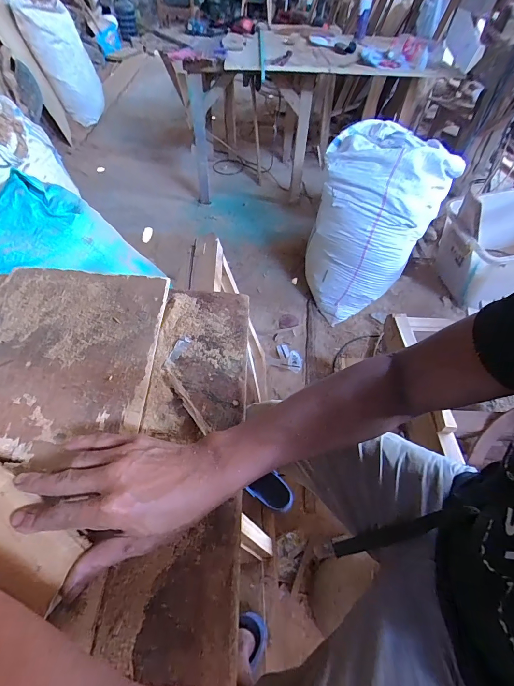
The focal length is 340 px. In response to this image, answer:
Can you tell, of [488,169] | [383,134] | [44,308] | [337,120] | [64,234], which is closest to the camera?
[44,308]

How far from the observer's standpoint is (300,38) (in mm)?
1692

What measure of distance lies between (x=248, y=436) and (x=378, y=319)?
56.06 inches

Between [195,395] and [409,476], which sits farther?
[409,476]

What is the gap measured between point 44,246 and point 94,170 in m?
1.492

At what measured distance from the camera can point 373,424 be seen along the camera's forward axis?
373 mm

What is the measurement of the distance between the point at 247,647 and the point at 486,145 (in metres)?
2.068

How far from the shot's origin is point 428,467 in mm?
569

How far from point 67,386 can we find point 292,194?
6.639 ft

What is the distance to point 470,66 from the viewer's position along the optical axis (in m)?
1.484

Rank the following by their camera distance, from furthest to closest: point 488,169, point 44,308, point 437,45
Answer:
1. point 488,169
2. point 437,45
3. point 44,308

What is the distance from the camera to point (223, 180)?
2.209 meters

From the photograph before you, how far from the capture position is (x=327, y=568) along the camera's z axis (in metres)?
0.967

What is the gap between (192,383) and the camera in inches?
17.06

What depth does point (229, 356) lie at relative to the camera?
467mm

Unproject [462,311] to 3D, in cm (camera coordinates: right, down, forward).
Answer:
(96.9, -14.7, 161.1)

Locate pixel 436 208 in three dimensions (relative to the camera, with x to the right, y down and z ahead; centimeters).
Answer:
(65.7, -49.1, 124.9)

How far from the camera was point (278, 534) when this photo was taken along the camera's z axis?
103.6cm

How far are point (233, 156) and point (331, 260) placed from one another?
135.8 centimetres

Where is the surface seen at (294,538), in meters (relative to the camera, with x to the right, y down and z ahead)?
(0.115, 0.591, 1.034)

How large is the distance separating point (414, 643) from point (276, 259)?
64.03 inches

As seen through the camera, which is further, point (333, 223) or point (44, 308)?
point (333, 223)
